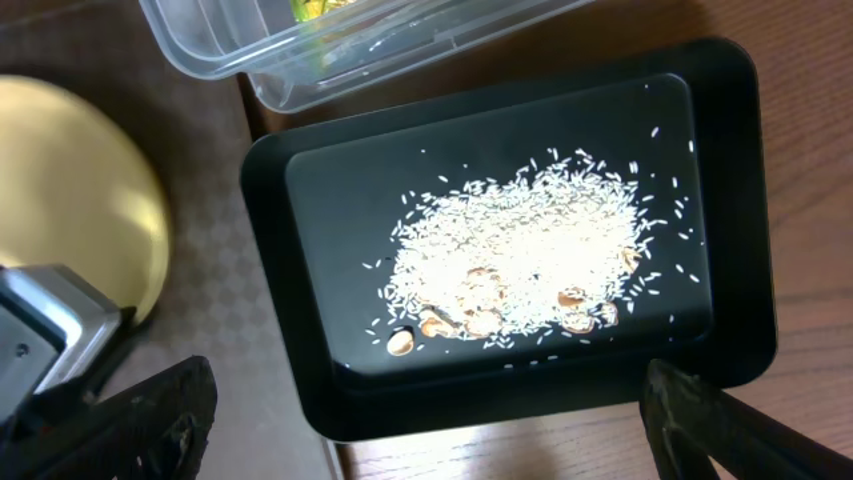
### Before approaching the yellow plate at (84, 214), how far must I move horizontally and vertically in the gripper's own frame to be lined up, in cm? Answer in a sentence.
The sideways and vertical offset from the gripper's axis to the yellow plate at (84, 214) is 23 cm left and 3 cm down.

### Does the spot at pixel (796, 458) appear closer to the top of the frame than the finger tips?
No.

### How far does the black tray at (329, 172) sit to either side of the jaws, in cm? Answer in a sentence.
Centering the tool tip on the black tray at (329, 172) calls for a sideways translation of 6 cm left.

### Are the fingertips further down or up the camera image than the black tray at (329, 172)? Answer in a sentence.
In the camera image, the fingertips appear further down.

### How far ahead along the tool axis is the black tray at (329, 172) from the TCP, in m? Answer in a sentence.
Looking down the gripper's axis, the fingertips are behind the black tray at (329, 172) by 0.19 m.

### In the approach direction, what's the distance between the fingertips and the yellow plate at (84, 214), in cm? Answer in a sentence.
The approach-axis offset between the TCP and the yellow plate at (84, 214) is 19 cm.

